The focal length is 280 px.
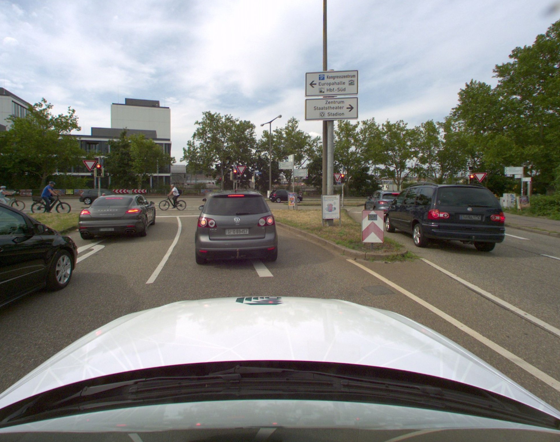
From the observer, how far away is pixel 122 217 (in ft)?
26.2

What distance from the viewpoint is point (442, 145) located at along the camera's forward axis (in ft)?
202

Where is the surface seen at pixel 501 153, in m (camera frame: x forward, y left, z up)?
(34.29, -25.58, 7.89)

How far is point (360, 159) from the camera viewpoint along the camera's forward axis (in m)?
49.2

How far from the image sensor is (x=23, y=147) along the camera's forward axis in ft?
109

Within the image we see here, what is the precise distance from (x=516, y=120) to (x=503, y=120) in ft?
3.84

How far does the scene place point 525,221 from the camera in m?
16.1

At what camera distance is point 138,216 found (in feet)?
27.3

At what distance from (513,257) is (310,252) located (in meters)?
4.67

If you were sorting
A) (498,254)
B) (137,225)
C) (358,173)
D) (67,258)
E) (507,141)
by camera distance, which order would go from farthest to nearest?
(358,173) → (507,141) → (137,225) → (498,254) → (67,258)

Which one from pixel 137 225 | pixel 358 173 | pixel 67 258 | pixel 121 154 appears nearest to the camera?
pixel 67 258

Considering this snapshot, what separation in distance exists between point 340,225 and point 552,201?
16.5 metres

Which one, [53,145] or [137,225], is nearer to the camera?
[137,225]

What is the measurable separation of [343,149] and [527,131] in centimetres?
2341

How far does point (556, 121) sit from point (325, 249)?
45.7 metres

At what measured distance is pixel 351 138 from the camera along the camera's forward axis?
172 ft

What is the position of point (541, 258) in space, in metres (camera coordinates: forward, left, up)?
(7.28, -6.09, -0.81)

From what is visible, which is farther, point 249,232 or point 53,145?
point 53,145

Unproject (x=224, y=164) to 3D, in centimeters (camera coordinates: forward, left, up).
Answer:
(4484, 933, 925)

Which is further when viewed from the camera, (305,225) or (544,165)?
(544,165)

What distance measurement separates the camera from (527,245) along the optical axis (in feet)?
30.0

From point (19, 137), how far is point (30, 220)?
130 feet

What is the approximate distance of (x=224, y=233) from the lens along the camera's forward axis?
5.40 metres
